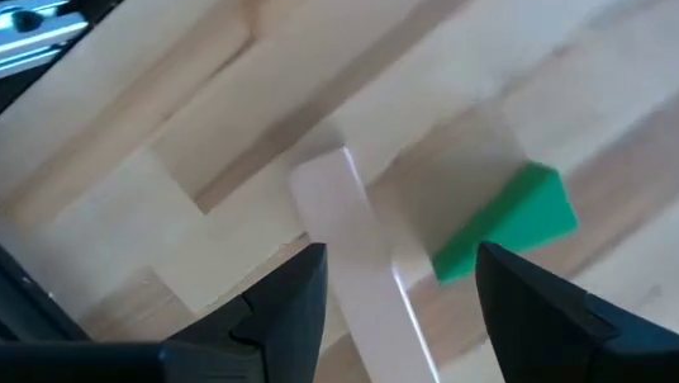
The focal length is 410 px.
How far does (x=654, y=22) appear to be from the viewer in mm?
169

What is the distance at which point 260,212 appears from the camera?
0.198 m

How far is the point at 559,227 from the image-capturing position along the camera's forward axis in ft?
0.539

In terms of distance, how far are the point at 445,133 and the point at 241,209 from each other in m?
0.102

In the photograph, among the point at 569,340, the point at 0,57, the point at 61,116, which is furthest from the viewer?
the point at 61,116

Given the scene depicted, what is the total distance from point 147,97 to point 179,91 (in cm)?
1.5

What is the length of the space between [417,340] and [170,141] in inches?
6.02

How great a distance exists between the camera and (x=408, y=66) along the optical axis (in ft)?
0.595

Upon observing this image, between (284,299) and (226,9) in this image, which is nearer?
(284,299)

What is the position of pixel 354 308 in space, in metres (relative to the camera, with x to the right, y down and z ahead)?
(0.008, 0.058, 0.203)

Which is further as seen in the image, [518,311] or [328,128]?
[328,128]

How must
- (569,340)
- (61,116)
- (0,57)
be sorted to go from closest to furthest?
(569,340) < (0,57) < (61,116)

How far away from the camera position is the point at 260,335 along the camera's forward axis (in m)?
0.061

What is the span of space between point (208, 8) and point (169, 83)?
0.038 meters

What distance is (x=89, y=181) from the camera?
203 millimetres

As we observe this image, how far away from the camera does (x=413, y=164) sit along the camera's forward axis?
0.189 m

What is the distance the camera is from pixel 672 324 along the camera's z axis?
0.192 meters

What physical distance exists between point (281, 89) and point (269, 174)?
3.9 centimetres

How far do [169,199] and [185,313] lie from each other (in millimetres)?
58

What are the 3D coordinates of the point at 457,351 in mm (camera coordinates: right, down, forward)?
(60, 81, 203)

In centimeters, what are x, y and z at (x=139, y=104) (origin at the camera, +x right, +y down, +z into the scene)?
(-9.1, -4.0, 19.4)

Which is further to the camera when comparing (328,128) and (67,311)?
(67,311)

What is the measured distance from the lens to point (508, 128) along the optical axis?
7.18 inches
